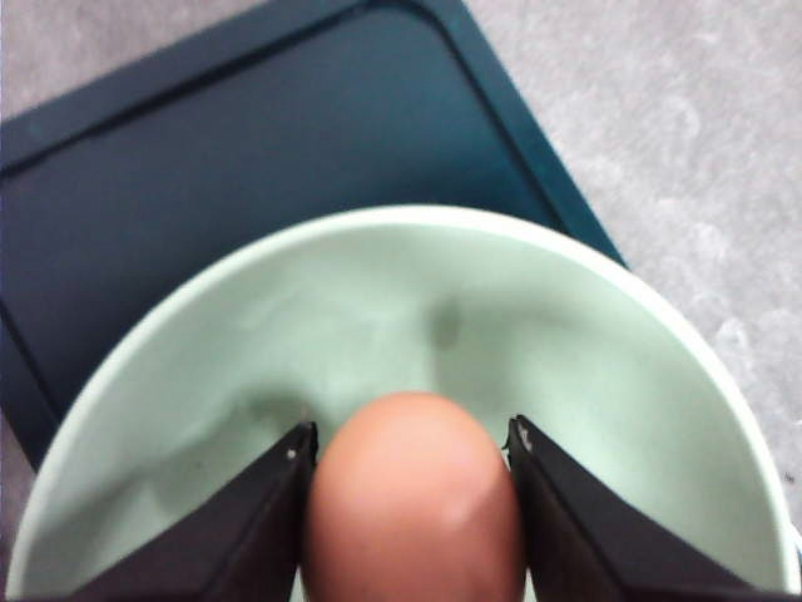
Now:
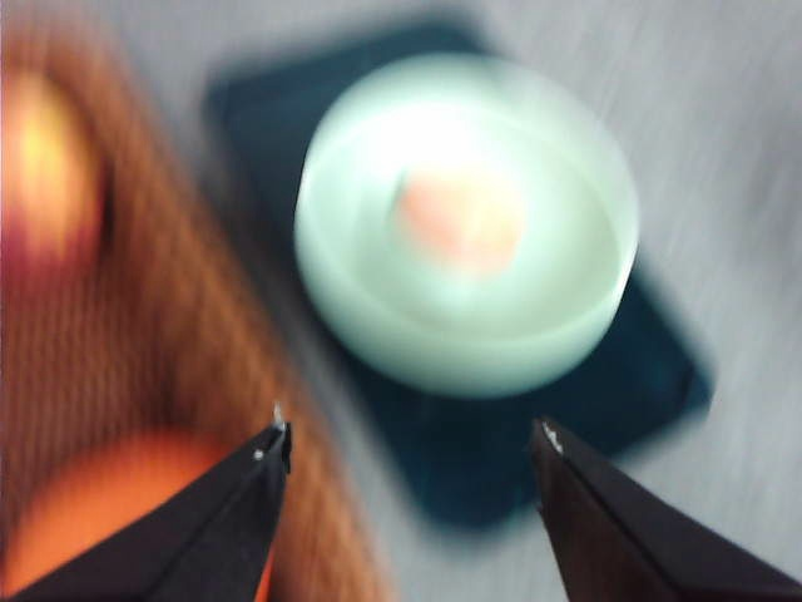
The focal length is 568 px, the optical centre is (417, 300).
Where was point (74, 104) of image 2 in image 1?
out of view
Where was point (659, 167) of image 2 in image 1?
[777, 284]
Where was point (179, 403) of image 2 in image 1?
out of view
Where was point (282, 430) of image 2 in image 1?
on the gripper
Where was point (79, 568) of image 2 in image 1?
on the gripper
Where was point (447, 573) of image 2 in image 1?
out of view
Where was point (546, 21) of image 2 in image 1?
[562, 16]
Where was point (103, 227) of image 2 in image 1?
out of view
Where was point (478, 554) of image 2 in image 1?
out of view
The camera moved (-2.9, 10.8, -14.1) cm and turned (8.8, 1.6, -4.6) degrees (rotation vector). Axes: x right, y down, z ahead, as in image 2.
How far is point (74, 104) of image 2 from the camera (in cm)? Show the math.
Match in image 1: out of view, so can't triangulate
Depth ≈ 21.1 cm
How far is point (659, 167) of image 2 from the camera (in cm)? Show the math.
Match in image 1: (777, 284)
Lens distortion: small
Corrected for the turn = (777, 284) rotated by (-8.8, -1.6, 4.6) degrees = (756, 399)
Shift in y = 399 - 167 = 232 px
Pixels from centre = 399 - 300 = 99 px
Depth = (focal length * move down - pixels from centre * move ahead) / shift = (568 * 10.8 - 99 * (-14.1)) / 232 = (6134.4 - (-1395.9)) / 232 = 7530.3 / 232 = 32.5 cm
